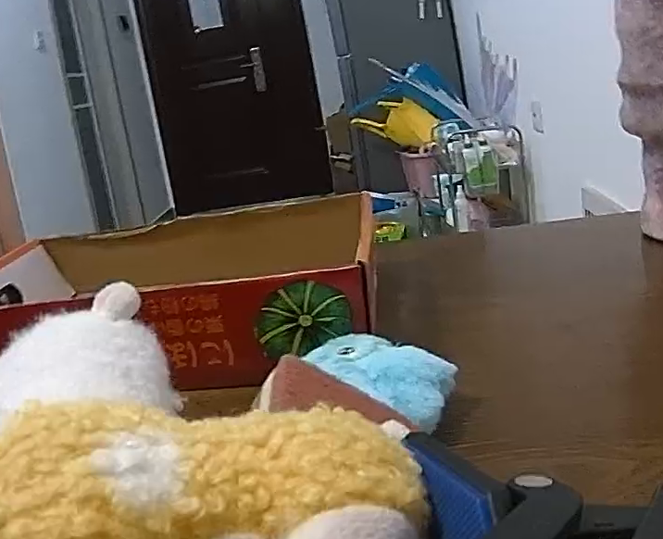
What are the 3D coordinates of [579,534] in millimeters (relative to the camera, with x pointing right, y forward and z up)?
(36, 87, -36)

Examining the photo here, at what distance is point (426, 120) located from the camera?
8.661 feet

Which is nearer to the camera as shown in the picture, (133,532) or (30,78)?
(133,532)

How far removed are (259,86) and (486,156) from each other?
3094 millimetres

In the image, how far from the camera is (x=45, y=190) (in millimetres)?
3041

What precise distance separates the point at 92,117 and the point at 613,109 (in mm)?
3299

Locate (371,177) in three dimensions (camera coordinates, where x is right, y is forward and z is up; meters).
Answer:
(0.193, 3.204, 0.426)

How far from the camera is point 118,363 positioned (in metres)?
0.15

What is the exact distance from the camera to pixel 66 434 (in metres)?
0.10

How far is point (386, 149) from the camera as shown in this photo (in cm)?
309.7

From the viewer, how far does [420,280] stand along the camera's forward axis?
1.911ft

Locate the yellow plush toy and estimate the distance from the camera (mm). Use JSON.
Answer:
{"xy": [194, 508], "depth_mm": 97}

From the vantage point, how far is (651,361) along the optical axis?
380 millimetres

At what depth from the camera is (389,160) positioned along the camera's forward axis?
122.60 inches

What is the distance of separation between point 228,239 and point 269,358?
0.23 meters

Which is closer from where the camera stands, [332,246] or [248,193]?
[332,246]

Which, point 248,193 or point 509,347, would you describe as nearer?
point 509,347

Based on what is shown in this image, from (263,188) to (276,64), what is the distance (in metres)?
0.90
